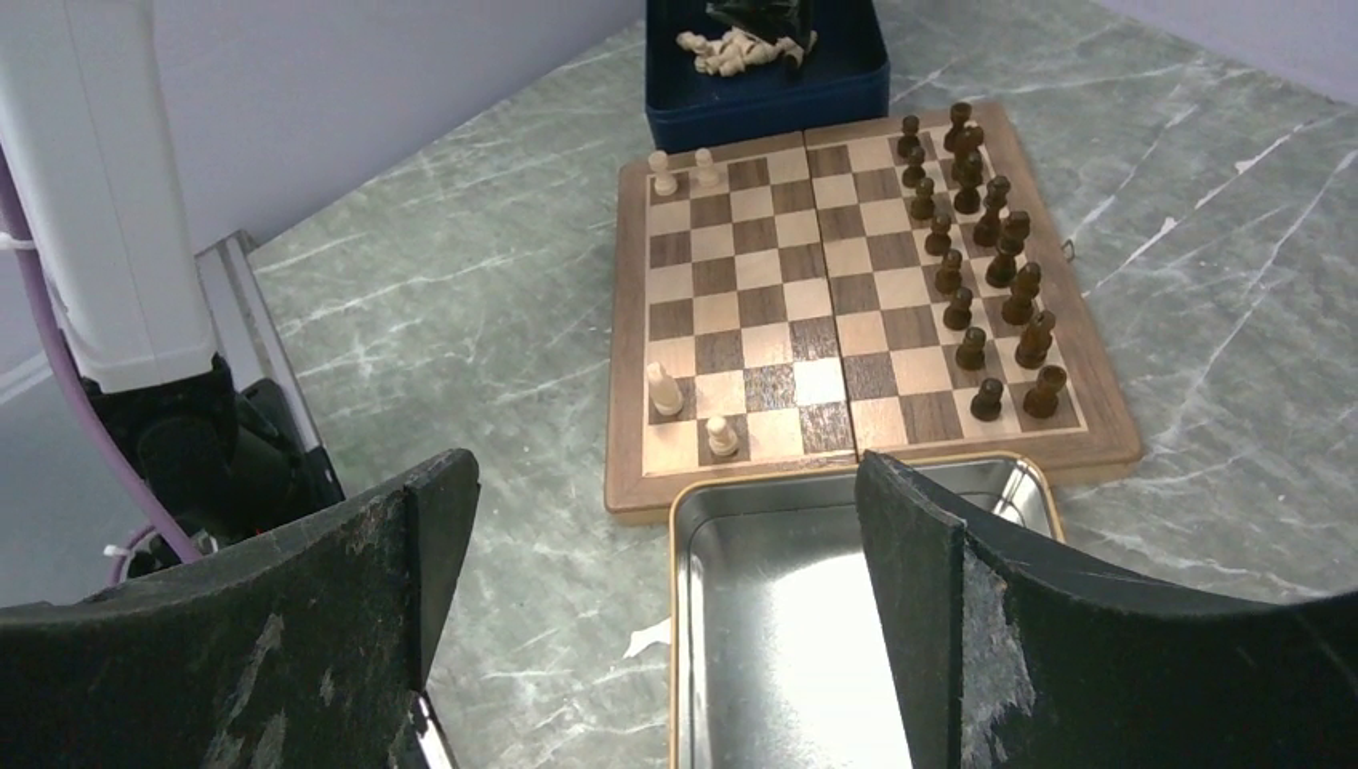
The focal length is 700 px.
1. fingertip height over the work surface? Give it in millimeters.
248 mm.
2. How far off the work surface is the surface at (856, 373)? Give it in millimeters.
26 mm.
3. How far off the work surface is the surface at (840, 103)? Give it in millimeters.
40 mm.
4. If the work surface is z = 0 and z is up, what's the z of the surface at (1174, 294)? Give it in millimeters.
0 mm.
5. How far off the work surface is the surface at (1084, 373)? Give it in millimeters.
25 mm.
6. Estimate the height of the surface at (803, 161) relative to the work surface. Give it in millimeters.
26 mm.
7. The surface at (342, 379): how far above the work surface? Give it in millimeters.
0 mm.
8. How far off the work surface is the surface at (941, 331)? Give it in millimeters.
25 mm.
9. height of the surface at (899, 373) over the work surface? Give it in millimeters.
25 mm.
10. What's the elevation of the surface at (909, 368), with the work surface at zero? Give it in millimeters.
25 mm.
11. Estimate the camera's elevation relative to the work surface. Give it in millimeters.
381 mm.
